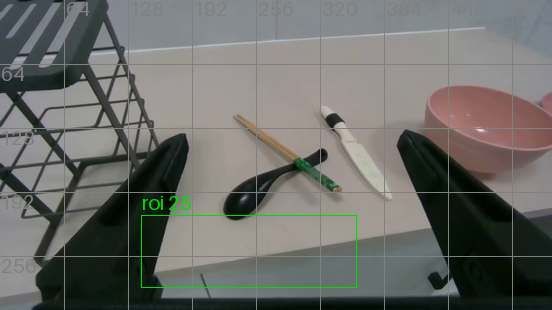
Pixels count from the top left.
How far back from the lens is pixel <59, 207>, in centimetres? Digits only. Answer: 33.3
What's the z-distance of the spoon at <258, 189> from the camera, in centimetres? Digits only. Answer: 33.0
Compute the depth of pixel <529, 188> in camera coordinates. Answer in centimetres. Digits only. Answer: 36.2
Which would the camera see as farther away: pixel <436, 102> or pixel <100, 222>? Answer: pixel <436, 102>
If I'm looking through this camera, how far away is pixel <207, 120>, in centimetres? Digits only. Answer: 47.5
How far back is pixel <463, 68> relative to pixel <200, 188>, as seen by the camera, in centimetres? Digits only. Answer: 27.2
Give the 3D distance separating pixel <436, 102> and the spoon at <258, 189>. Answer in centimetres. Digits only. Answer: 29.3
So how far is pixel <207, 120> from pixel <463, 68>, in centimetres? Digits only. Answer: 58.2
